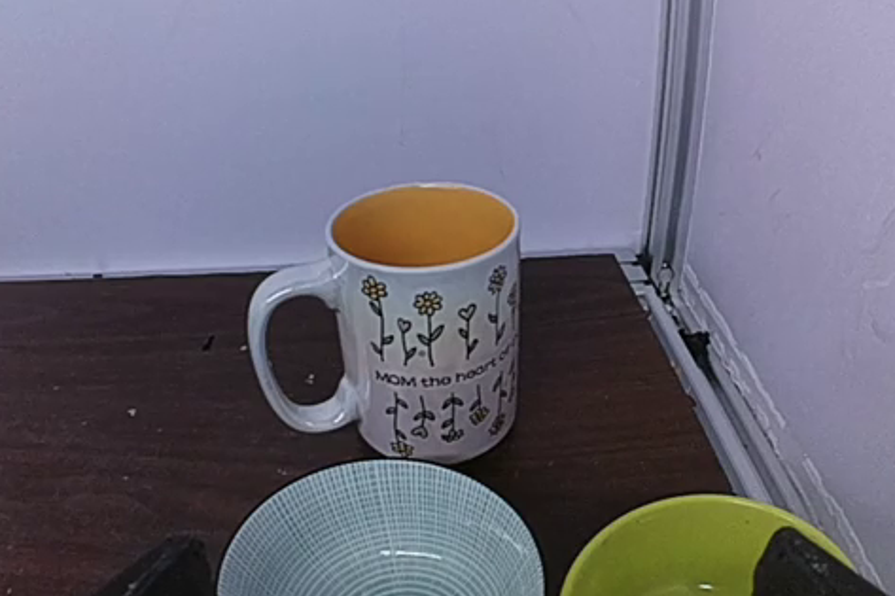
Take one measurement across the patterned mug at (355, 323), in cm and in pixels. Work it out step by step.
Physical size ≈ 11.9 cm
Endpoints: (248, 323), (517, 323)
Apparent size = 517 − 248 = 269 px
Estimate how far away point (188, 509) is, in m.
0.277
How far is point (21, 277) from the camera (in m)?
0.499
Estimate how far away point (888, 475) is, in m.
0.244
